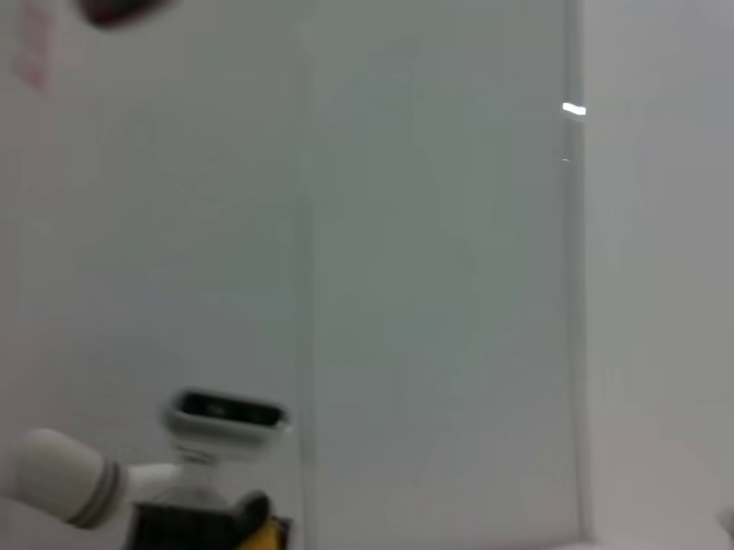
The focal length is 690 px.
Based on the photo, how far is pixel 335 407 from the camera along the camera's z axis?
89.1cm

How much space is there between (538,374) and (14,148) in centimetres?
72.8

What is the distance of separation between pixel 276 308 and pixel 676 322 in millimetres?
495

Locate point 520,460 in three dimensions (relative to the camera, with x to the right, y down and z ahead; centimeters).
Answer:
(20.7, 26.2, 99.6)

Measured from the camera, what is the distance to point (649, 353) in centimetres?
90.6

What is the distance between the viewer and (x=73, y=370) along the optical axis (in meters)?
0.779

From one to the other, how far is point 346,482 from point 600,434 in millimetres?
370

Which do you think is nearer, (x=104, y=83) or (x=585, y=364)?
(x=104, y=83)

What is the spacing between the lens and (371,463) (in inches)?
35.89

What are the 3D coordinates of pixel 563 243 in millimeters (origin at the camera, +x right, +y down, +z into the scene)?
(274, -48, 1010)

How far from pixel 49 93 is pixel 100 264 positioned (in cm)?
19.2

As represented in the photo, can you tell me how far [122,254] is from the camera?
31.28 inches

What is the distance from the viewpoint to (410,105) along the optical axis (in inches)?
36.21

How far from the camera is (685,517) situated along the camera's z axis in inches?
34.29

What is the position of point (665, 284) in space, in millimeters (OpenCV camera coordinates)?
(364, 10, 877)

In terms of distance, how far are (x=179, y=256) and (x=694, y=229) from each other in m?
0.610

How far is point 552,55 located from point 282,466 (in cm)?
67.5

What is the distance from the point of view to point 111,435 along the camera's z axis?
794 millimetres

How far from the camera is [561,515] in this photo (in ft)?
3.352
